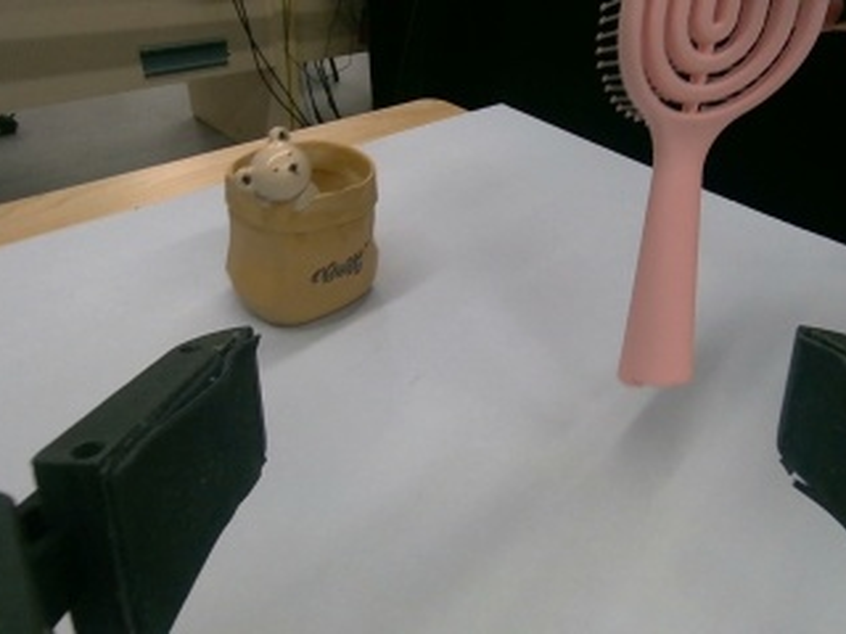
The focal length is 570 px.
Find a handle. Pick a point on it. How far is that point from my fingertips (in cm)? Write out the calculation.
Where the fingertips would meet: pixel (509, 349), depth: about 11.2 cm
Handle: pixel (656, 350), depth: about 23.0 cm
Forward = object depth - fingertip depth = 23.0 - 11.2 = 11.8 cm
Right of the fingertips: about 7.0 cm
Down from the fingertips: about 0.7 cm
Straight-line distance = sqrt(forward^2 + right^2 + down^2) = sqrt(11.8^2 + 7.0^2 + 0.7^2) = 13.7 cm
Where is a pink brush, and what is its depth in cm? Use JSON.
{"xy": [707, 51], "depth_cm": 19.1}
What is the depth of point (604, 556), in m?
0.233
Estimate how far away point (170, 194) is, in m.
0.453
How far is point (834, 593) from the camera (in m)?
0.230
